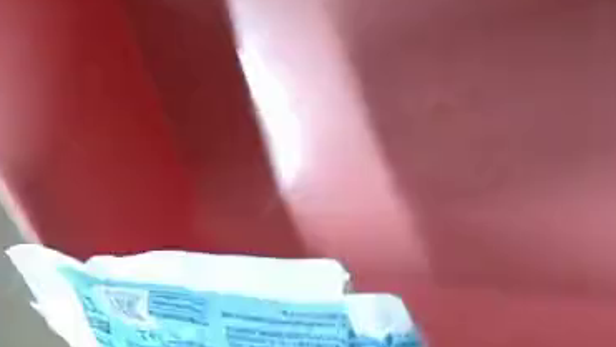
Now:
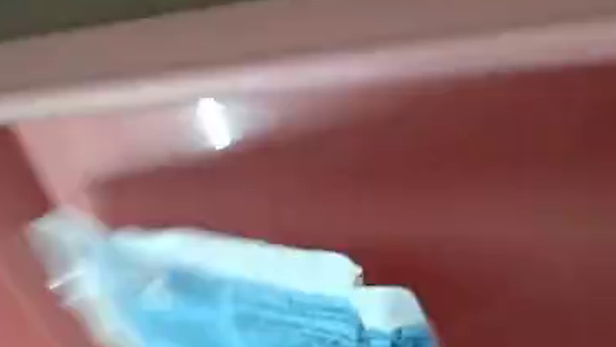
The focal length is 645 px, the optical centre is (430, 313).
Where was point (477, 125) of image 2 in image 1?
out of view
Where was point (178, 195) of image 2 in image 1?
out of view
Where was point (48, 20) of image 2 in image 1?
out of view
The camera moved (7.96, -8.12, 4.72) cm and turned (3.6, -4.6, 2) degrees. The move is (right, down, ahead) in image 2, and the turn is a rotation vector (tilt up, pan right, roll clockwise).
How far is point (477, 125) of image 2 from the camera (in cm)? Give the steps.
Match in image 1: out of view, so can't triangulate
Depth by eye ≈ 18.5 cm
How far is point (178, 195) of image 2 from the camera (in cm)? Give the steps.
Match in image 1: out of view, so can't triangulate
Depth by eye ≈ 23.2 cm
